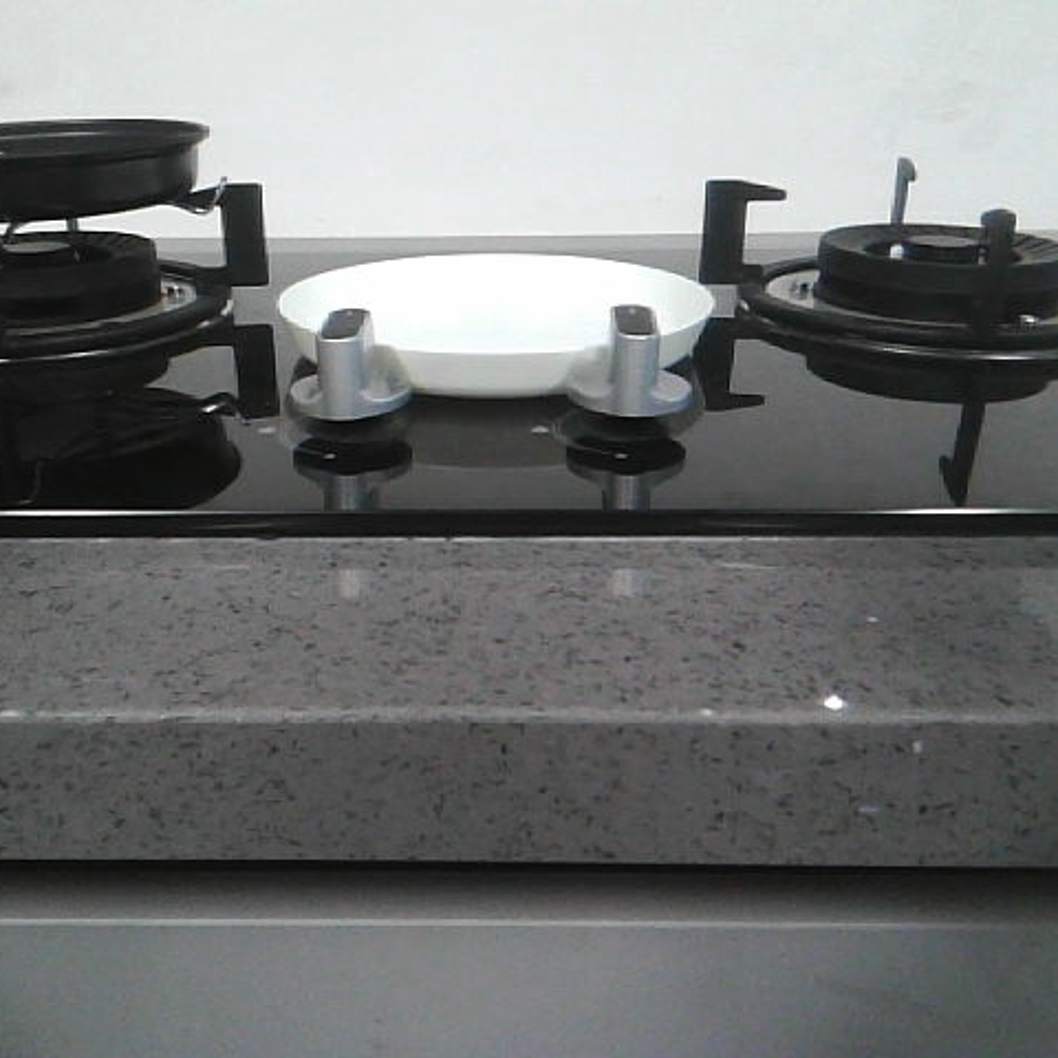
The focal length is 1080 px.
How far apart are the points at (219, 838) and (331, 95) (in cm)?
63.0
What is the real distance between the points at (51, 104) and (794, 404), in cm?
58.4
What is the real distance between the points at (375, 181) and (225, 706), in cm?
61.3
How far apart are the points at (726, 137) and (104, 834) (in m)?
0.672
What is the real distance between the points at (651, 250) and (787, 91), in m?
0.138
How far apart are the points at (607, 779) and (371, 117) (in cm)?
63.3
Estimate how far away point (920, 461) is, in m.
0.844
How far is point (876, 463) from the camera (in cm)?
84.6
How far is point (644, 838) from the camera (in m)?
0.245
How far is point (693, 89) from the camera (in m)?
0.748
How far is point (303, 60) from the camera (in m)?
0.748
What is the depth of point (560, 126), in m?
0.757
